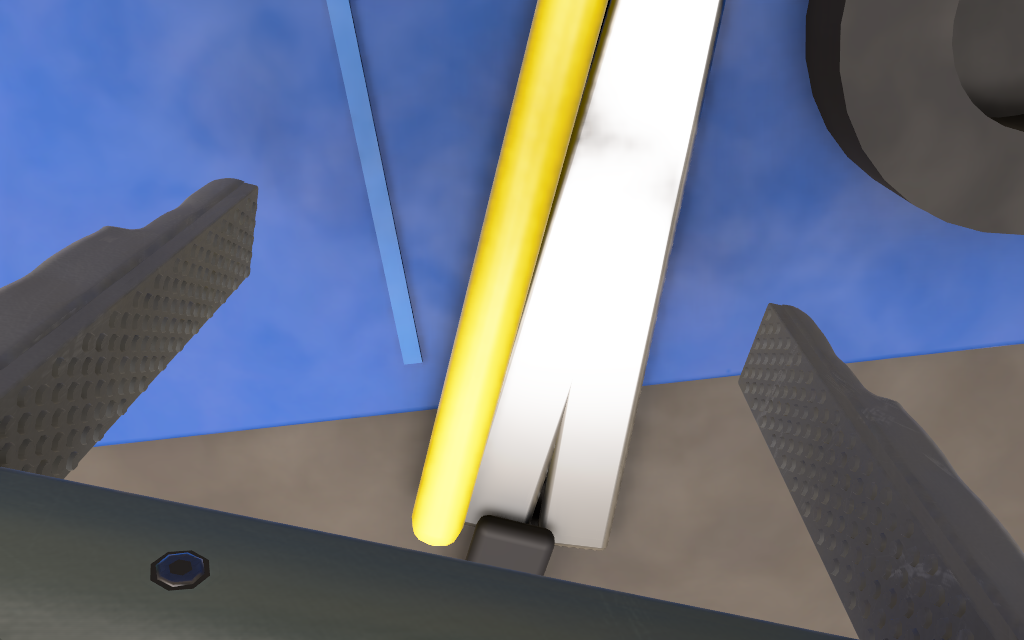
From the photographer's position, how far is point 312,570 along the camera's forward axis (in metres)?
0.073

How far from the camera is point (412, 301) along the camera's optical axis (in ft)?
0.862

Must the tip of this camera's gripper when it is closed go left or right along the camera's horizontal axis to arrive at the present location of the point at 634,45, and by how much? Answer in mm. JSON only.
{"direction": "right", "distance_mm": 34}

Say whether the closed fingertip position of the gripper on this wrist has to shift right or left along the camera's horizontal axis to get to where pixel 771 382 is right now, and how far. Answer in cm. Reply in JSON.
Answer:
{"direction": "right", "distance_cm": 6.2}

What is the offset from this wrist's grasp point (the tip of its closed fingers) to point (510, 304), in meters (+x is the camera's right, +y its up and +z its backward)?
(0.000, -0.004, -0.035)

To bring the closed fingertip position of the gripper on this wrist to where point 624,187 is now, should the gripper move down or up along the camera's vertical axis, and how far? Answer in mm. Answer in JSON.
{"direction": "up", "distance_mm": 31}

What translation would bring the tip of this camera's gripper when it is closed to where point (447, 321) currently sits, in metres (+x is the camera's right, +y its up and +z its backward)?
(-0.020, -0.009, -0.057)

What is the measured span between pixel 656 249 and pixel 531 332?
1.83 inches

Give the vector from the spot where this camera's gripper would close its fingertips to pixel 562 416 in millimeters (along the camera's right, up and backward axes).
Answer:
(18, -40, -64)

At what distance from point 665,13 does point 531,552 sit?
17.6 cm

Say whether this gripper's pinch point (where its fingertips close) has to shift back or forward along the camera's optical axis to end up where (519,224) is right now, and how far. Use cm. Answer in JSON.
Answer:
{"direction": "forward", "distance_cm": 2.5}

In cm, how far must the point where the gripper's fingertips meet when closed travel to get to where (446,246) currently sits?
5.3

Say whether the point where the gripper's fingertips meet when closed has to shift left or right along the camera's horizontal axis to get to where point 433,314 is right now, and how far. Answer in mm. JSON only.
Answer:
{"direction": "left", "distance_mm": 24}

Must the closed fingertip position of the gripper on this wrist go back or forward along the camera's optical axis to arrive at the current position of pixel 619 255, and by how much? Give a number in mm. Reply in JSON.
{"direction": "forward", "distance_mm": 40}

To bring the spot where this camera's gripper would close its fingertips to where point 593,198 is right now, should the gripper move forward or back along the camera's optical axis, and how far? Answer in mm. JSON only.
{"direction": "forward", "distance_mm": 34}

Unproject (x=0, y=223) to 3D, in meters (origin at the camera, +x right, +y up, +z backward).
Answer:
(-0.159, 0.030, -0.255)

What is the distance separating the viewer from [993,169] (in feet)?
0.701

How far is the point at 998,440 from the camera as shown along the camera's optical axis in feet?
0.936

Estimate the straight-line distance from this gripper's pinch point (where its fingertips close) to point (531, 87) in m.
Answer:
0.056

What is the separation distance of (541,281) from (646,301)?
0.033 metres
